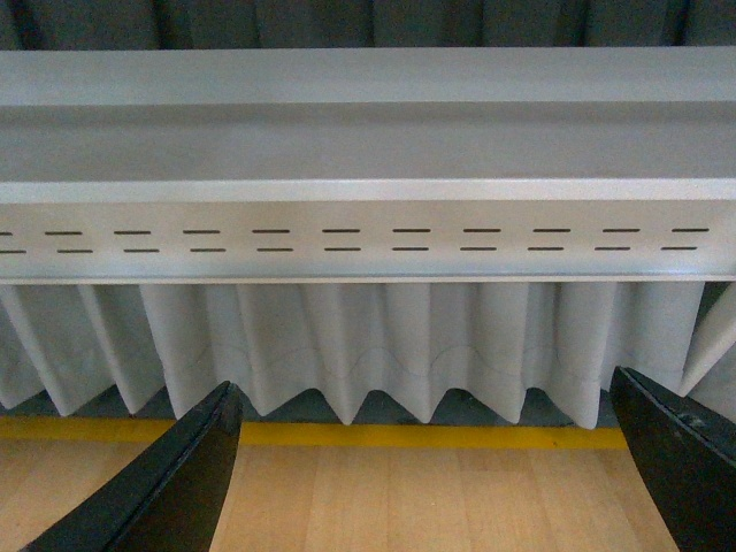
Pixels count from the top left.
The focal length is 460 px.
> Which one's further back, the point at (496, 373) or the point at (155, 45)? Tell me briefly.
The point at (496, 373) is further.
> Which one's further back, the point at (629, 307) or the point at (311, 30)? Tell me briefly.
The point at (629, 307) is further.
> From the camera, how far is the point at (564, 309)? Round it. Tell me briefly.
Its depth is about 72 centimetres.
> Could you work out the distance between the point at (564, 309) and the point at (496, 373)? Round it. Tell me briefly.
approx 15 centimetres
